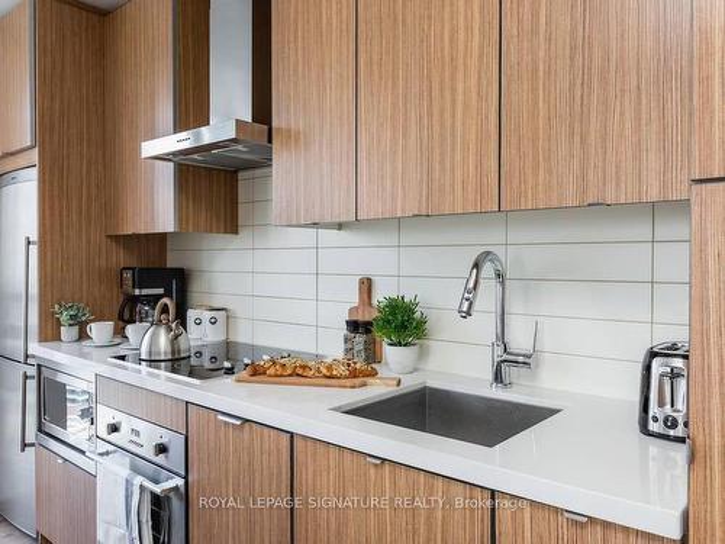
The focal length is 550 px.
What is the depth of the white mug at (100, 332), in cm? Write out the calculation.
Edges: (86, 331), (114, 331)
Actual span ≈ 12.7 cm
Span in the image = 114 - 86 = 28 px
Depth = focal length × actual span / span in the image = 550 × 12.7 / 28 = 249.5 cm
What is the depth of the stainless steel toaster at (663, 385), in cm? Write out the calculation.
Edges: (665, 341), (663, 439)
Actual span ≈ 21.0 cm
Span in the image = √((665 - 663)² + (439 - 341)²) = 98 px
Depth = focal length × actual span / span in the image = 550 × 21.0 / 98 = 117.9 cm
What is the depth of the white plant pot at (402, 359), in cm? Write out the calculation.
Edges: (384, 356), (420, 356)
Actual span ≈ 11.9 cm
Span in the image = 420 - 384 = 36 px
Depth = focal length × actual span / span in the image = 550 × 11.9 / 36 = 181.8 cm
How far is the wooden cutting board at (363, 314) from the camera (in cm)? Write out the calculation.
Edges: (363, 276), (375, 362)
Actual span ≈ 32.8 cm
Span in the image = √((375 - 363)² + (362 - 276)²) = 87 px
Depth = focal length × actual span / span in the image = 550 × 32.8 / 87 = 207.4 cm
